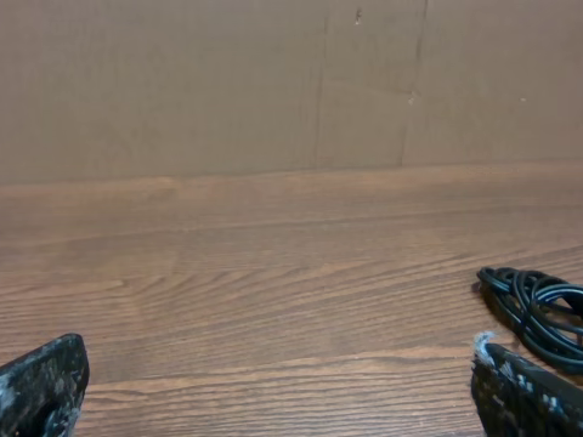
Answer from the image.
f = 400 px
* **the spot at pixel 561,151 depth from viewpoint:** 706 millimetres
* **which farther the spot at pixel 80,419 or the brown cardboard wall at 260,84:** The brown cardboard wall at 260,84
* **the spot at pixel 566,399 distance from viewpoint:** 67 millimetres
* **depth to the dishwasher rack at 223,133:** No dishwasher rack in view
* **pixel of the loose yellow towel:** Loose yellow towel not found
